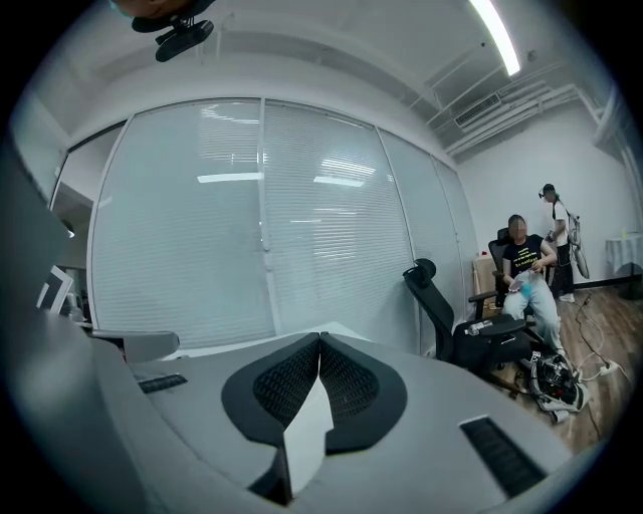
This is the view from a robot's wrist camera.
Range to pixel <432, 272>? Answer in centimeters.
~89.9 centimeters
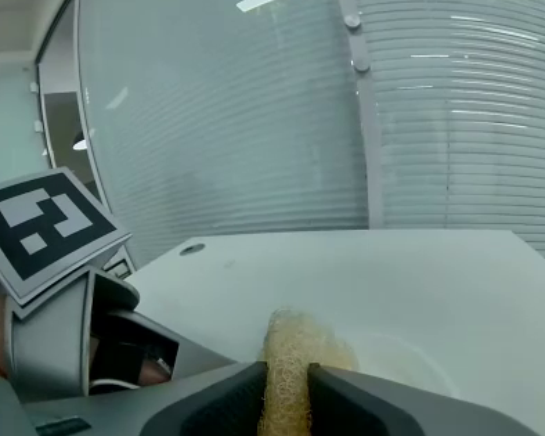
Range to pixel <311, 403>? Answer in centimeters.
~7.7 centimeters
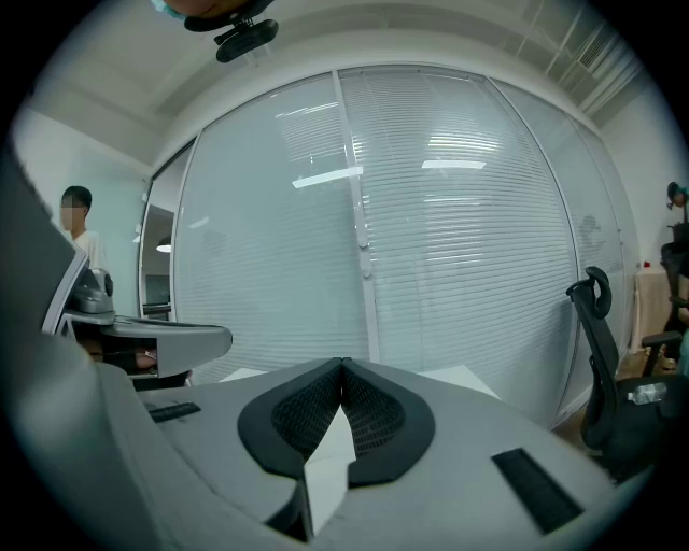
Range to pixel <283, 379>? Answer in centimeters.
~7.7 centimeters
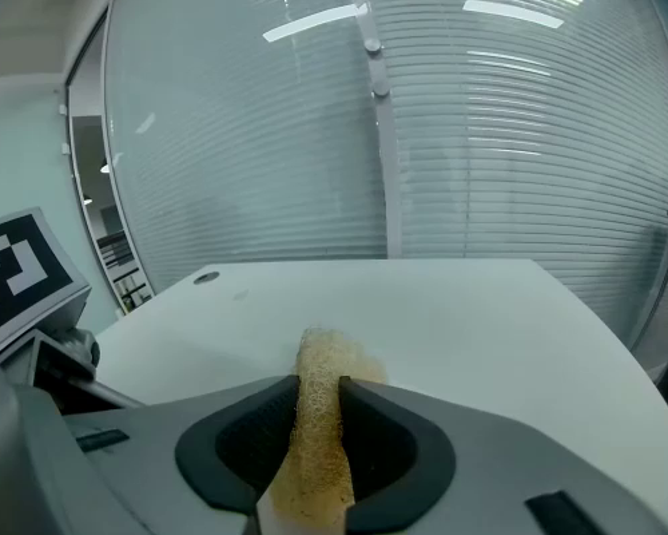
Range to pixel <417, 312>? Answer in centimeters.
~23.3 centimeters
